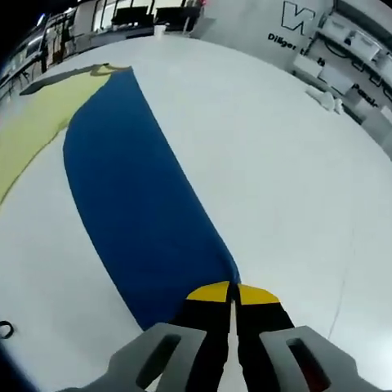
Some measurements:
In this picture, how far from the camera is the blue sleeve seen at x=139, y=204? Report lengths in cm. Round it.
About 13cm
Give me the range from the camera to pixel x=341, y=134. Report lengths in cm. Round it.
About 32cm
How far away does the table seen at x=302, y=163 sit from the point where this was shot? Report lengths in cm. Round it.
About 20cm
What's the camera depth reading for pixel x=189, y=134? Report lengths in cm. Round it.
About 20cm
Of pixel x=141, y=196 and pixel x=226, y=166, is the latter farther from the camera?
Yes
